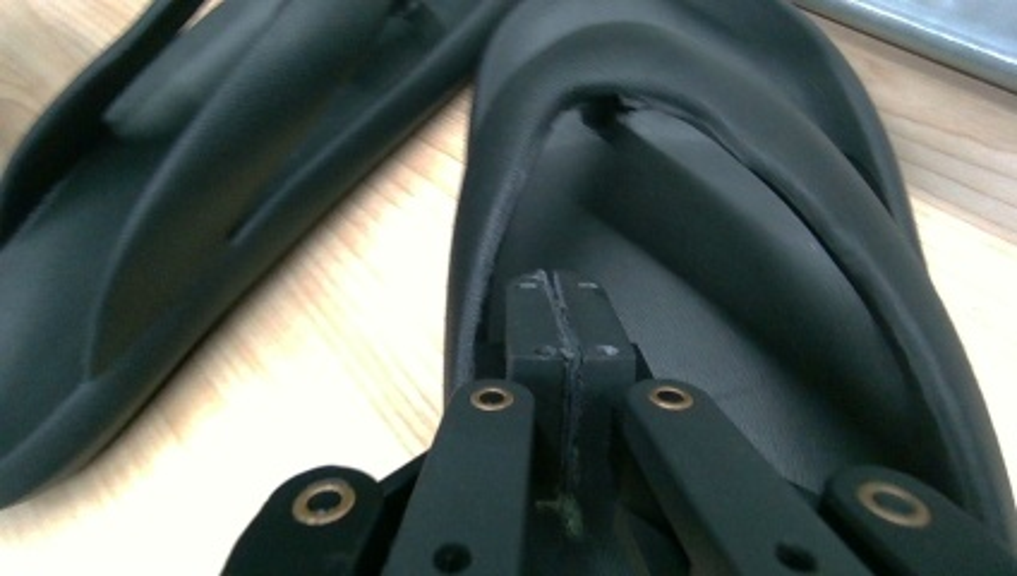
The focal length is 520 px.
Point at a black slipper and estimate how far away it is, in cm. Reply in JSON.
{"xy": [226, 121], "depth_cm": 13.9}
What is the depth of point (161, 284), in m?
0.153
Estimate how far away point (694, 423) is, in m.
0.066
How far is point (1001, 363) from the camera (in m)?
0.123
